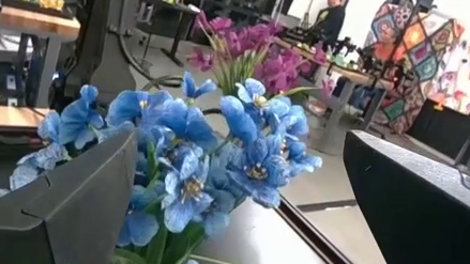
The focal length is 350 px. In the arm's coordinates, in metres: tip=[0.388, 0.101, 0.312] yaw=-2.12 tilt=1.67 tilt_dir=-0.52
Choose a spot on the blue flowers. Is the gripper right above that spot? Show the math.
Blue flowers: at (187, 169)
Going straight down, the gripper lands: below the image
Offset right in the image ≈ -0.014 m
Offset up in the image ≈ 0.043 m
Image right, in the arm's axes = (cos(yaw), sin(yaw)) = (cos(-2.12), sin(-2.12)) = (-0.522, -0.853)
Image up, in the arm's axes = (-sin(yaw), cos(yaw)) = (0.853, -0.522)
Move = offset right · image right + offset up · image up = -0.014 · (-0.522, -0.853) + 0.043 · (0.853, -0.522) = (0.044, -0.011) m
Target = tip + move = (0.388, 0.101) + (0.044, -0.011) = (0.432, 0.090) m
Distance to move = √(0.044² + (-0.011)²) = 0.045 m
Lined up (within 0.02 m)? 0.045 ≥ 0.02, so no
